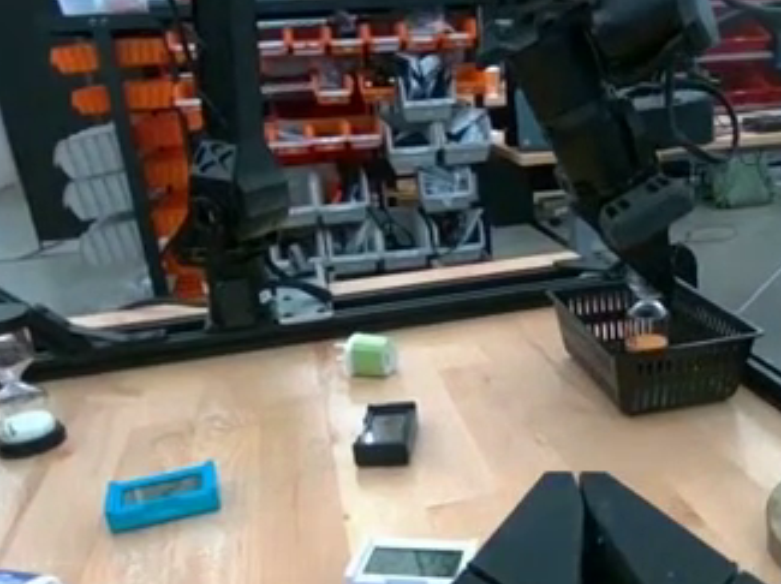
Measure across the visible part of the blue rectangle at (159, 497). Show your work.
Actual size ≈ 6.4 cm
Edges: (103, 509), (216, 486)
Size in the image = √((216 − 103)² + (509 − 486)²) = 115 px
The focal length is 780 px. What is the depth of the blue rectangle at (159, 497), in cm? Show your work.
Depth = focal length × actual size / size in the image = 780 × 6.4 / 115 = 43.4 cm
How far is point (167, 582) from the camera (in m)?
0.405
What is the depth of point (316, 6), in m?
2.089
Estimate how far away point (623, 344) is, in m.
0.657
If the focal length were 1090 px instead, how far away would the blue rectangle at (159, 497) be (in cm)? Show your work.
Depth = focal length × actual size / size in the image = 1090 × 6.4 / 115 = 60.7 cm
